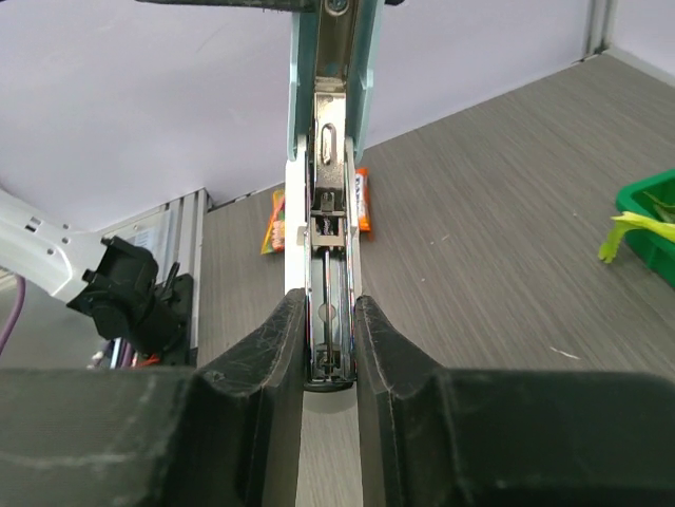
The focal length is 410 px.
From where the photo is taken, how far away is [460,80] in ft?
2.300

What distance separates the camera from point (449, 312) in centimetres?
43.3

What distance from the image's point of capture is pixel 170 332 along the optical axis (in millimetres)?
503

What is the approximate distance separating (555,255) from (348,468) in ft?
0.985

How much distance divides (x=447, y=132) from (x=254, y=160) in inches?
13.07

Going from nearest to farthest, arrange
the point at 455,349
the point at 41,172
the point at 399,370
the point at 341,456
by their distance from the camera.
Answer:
the point at 399,370
the point at 341,456
the point at 455,349
the point at 41,172

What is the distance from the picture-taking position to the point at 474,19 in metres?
0.636

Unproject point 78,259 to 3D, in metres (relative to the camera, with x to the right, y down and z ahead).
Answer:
(-0.258, 0.006, 0.405)

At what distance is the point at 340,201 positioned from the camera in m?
0.153

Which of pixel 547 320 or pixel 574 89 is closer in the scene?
pixel 547 320

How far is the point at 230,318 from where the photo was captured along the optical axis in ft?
1.720

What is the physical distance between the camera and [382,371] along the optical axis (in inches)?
3.10

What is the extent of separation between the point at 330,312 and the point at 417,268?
1.172 feet

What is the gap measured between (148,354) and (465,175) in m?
0.467

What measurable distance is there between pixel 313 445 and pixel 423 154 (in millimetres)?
428

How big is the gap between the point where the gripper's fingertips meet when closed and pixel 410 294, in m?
0.325

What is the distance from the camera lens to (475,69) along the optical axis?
0.691 m

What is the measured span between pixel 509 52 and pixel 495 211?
35.0cm

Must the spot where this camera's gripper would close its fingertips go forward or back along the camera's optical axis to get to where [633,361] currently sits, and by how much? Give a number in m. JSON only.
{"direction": "forward", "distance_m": 0.198}

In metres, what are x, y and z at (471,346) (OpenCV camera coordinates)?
(0.129, 0.091, 0.401)

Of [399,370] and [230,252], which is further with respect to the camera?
[230,252]

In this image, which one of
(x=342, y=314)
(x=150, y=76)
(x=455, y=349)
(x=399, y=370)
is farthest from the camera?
(x=150, y=76)

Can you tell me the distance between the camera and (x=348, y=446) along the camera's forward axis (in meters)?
0.376

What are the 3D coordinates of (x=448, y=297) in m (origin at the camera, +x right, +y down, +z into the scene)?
(0.118, 0.048, 0.445)

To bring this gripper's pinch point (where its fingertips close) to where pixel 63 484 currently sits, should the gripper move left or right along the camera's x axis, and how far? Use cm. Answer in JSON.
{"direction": "left", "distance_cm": 1.6}

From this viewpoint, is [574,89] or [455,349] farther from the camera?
[574,89]

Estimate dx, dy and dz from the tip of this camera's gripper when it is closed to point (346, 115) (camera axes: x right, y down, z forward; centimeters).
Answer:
(0.6, -7.0, 0.8)
